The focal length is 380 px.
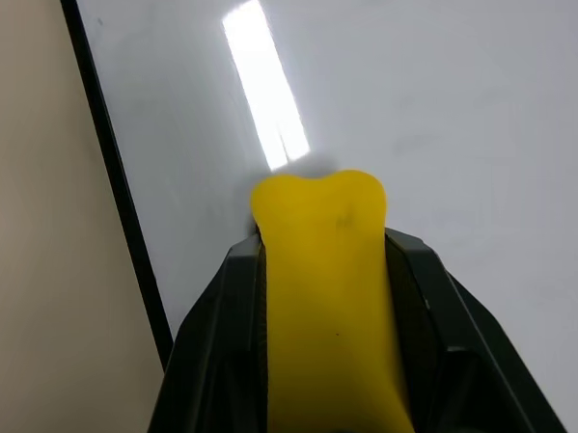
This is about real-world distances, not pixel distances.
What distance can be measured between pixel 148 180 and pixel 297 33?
2.51 inches

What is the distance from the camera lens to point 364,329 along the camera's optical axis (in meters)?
0.080

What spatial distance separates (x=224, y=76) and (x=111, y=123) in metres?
0.035

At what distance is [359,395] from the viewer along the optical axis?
7.5cm

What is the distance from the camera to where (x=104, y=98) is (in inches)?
4.21

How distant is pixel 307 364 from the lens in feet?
0.260

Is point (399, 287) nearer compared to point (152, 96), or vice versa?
point (399, 287)

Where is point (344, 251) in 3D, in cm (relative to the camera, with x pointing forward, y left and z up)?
(8.7, -1.3, -0.8)

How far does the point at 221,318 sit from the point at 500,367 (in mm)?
46

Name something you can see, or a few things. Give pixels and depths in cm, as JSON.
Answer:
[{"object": "yellow eraser", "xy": [323, 270], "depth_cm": 8.5}]

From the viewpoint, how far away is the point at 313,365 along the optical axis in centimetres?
7.9

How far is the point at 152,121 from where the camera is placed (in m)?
0.108

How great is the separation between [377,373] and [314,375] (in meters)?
0.013

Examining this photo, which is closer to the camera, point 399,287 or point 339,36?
point 399,287

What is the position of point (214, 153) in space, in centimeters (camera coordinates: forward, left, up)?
(11.0, 2.1, 1.8)

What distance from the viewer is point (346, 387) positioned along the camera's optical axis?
0.251 ft

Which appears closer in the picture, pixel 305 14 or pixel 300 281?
pixel 300 281

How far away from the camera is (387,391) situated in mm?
75
